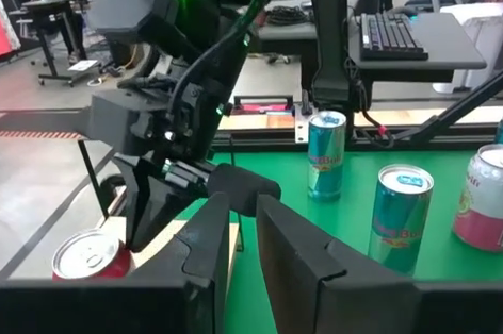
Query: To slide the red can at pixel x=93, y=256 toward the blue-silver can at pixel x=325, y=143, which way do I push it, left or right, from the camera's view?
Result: right
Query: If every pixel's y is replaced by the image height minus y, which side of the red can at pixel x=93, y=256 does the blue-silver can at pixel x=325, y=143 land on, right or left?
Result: right
